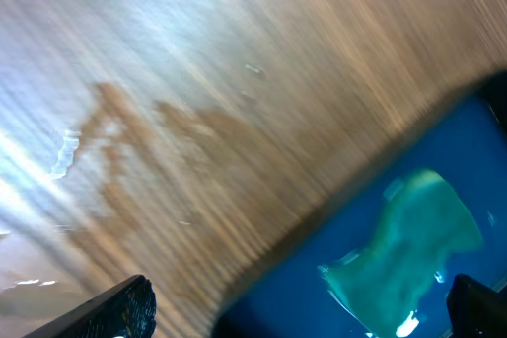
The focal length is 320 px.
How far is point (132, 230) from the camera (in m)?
0.21
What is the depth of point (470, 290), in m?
0.08
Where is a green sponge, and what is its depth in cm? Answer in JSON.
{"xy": [381, 280], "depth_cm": 22.8}
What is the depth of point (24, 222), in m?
0.20
